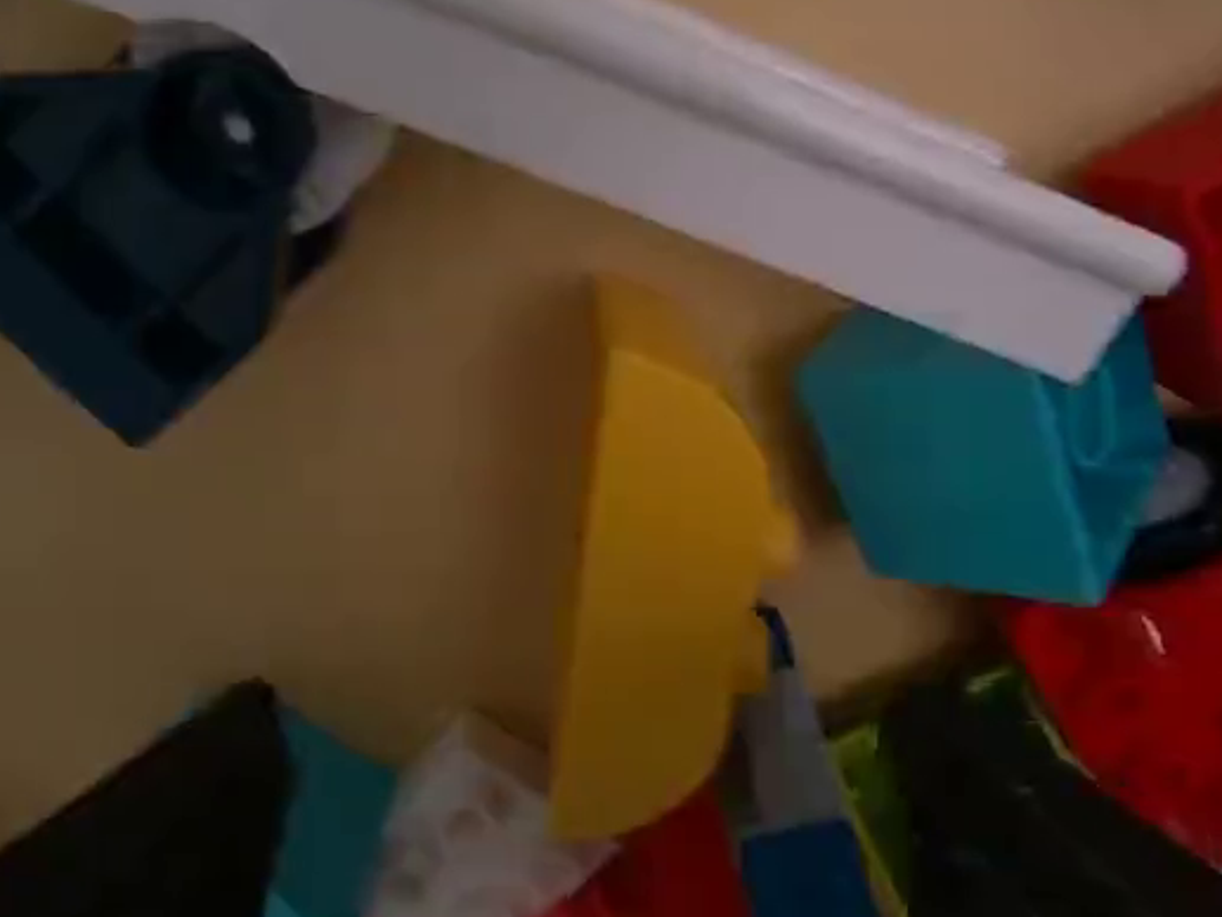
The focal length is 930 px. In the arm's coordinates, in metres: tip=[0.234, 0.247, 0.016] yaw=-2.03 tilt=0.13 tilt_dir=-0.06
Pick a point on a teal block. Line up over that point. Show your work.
Teal block: pixel (958, 447)
Where the gripper would land: (596, 660)
Offset right in the image ≈ 0.040 m
Offset up in the image ≈ 0.022 m
Image right, in the arm's axes = (cos(yaw), sin(yaw)) = (cos(-2.03), sin(-2.03)) = (-0.443, -0.896)
Image up, in the arm's axes = (-sin(yaw), cos(yaw)) = (0.896, -0.443)
Move = offset right × image right + offset up × image up = 0.040 × (-0.443, -0.896) + 0.022 × (0.896, -0.443) = (0.002, -0.046) m
New position = tip + move = (0.234, 0.247) + (0.002, -0.046) = (0.236, 0.201) m
Length of the move = √(0.002² + (-0.046)²) = 0.046 m
Lined up already (within 0.02 m)? 0.046 ≥ 0.02, so no
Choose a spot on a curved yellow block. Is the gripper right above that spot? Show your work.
Curved yellow block: pixel (660, 580)
Where the gripper would land: (596, 660)
Offset right in the image ≈ 0.006 m
Offset up in the image ≈ 0.010 m
Image right, in the arm's axes = (cos(yaw), sin(yaw)) = (cos(-2.03), sin(-2.03)) = (-0.443, -0.896)
Image up, in the arm's axes = (-sin(yaw), cos(yaw)) = (0.896, -0.443)
Move = offset right × image right + offset up × image up = 0.006 × (-0.443, -0.896) + 0.010 × (0.896, -0.443) = (0.006, -0.010) m
New position = tip + move = (0.234, 0.247) + (0.006, -0.010) = (0.240, 0.237) m
Length of the move = √(0.006² + (-0.010)²) = 0.012 m
Lined up (within 0.02 m)? 0.012 < 0.02, so yes
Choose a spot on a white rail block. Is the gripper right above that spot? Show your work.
White rail block: pixel (568, 79)
Where the gripper would land: (596, 660)
Offset right in the image ≈ -0.002 m
Offset up in the image ≈ 0.063 m
Image right, in the arm's axes = (cos(yaw), sin(yaw)) = (cos(-2.03), sin(-2.03)) = (-0.443, -0.896)
Image up, in the arm's axes = (-sin(yaw), cos(yaw)) = (0.896, -0.443)
Move = offset right × image right + offset up × image up = -0.002 × (-0.443, -0.896) + 0.063 × (0.896, -0.443) = (0.057, -0.026) m
New position = tip + move = (0.234, 0.247) + (0.057, -0.026) = (0.291, 0.221) m
Length of the move = √(0.057² + (-0.026)²) = 0.063 m
Lined up (within 0.02 m)? 0.063 ≥ 0.02, so no
